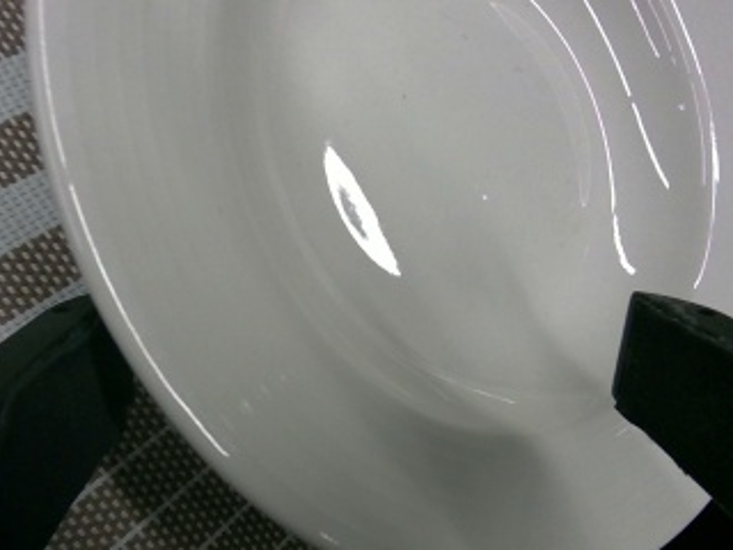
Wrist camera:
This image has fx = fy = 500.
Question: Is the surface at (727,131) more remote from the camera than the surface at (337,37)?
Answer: yep

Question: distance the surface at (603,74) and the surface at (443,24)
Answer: Best guess: 5.9 cm.

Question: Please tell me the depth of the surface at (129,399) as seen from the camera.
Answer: The depth is 7.8 cm.

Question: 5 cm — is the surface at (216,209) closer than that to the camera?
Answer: nope

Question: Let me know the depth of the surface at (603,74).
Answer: It's 16.4 cm away.

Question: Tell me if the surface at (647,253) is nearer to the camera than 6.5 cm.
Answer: nope

